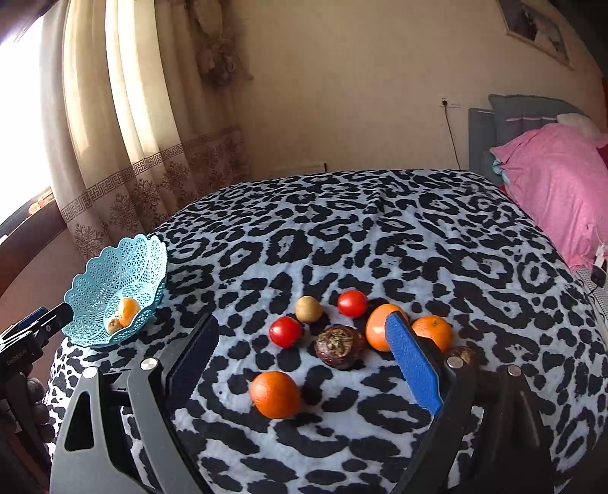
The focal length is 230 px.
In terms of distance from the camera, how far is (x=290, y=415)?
14.0 cm

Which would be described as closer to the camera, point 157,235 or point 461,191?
point 461,191

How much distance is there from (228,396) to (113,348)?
0.193 m

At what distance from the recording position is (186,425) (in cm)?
14.3

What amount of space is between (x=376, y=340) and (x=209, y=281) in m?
0.229

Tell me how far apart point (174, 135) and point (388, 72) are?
1.388 m

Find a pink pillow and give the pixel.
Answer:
(547, 190)

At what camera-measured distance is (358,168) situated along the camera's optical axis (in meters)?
1.593

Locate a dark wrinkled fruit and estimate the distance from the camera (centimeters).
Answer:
[340, 347], 17.6 centimeters

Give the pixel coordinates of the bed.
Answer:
[380,228]

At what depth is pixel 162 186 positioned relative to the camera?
2.854 ft

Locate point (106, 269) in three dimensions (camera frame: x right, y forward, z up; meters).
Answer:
(-0.348, 0.307, -0.033)

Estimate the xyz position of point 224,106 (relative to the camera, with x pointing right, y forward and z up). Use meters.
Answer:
(-0.557, 1.389, 1.036)

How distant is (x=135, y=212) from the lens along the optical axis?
65.3 cm

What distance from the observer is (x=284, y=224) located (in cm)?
37.6

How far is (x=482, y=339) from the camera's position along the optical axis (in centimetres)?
15.9

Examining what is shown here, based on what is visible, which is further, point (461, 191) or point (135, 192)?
point (135, 192)

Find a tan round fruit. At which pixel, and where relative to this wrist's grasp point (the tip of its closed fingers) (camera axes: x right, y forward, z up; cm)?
[308,309], offset (0.5, 8.9, -1.9)

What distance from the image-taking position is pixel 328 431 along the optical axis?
138mm

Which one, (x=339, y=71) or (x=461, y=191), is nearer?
(x=461, y=191)

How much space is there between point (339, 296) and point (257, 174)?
171.4cm
